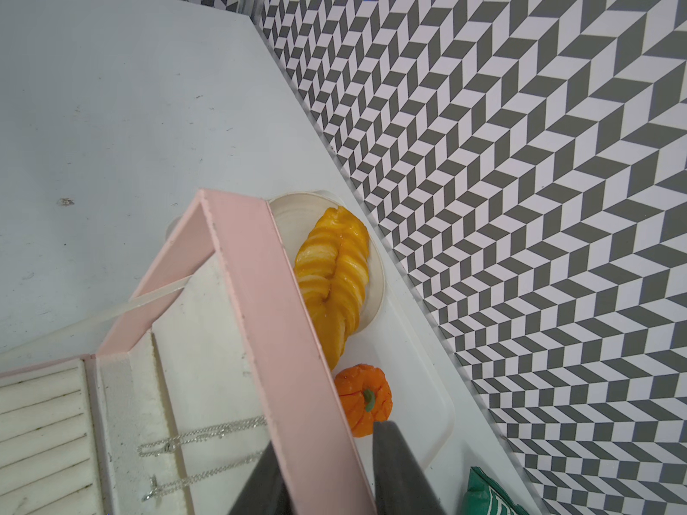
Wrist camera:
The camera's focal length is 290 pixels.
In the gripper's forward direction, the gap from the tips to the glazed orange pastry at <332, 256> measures 10.8 in.
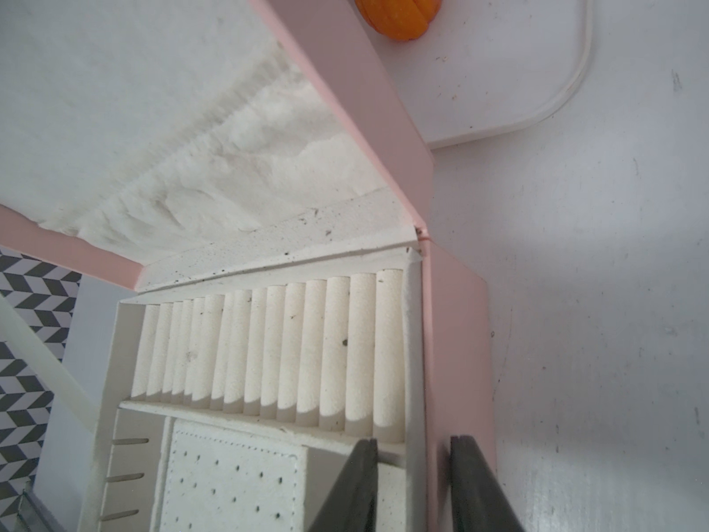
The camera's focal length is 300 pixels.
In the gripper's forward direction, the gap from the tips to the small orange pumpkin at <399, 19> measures 7.2 in.
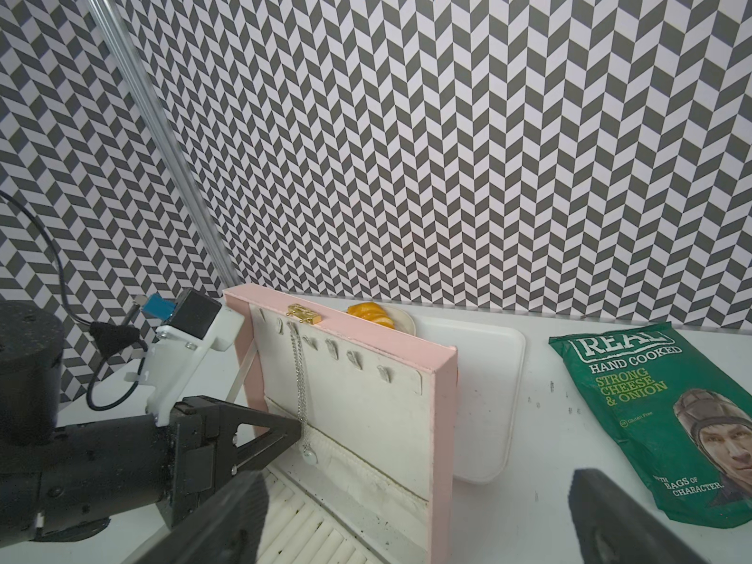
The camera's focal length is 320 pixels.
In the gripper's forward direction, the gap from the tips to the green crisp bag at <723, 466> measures 5.9 in.
